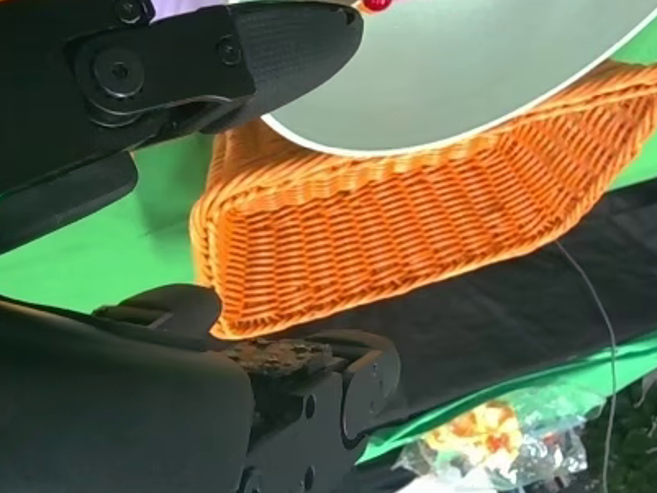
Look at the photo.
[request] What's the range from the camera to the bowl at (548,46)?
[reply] Approximately 29.9 centimeters.
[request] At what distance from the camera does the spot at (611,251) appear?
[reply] Approximately 110.0 centimeters.
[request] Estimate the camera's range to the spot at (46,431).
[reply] Approximately 5.9 centimeters.
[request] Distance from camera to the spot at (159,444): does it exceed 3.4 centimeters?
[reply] Yes.
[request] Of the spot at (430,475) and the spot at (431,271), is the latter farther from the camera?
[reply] No.
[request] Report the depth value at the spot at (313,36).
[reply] Approximately 10.5 centimeters.
